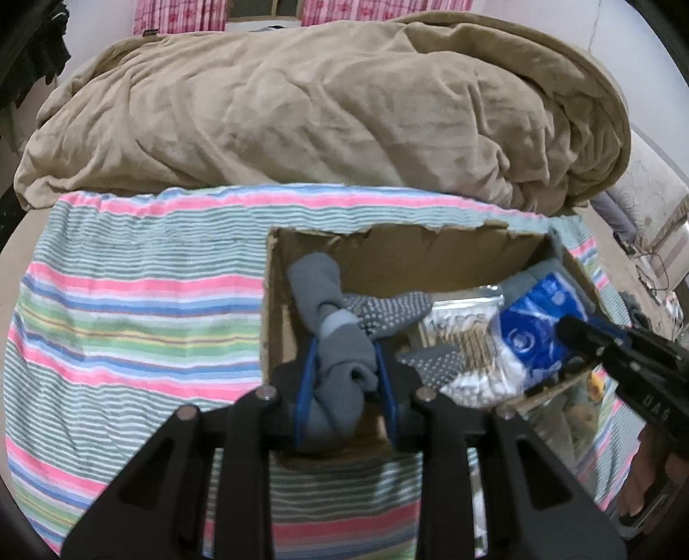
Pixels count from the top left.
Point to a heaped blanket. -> (323, 107)
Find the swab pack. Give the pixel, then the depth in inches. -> (463, 340), 5.8 inches
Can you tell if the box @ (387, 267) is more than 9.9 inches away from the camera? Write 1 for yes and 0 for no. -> 0
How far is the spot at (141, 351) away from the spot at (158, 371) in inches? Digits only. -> 0.9
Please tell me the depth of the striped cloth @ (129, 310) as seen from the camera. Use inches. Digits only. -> 6.2
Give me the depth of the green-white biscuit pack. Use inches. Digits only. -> Not in this picture.
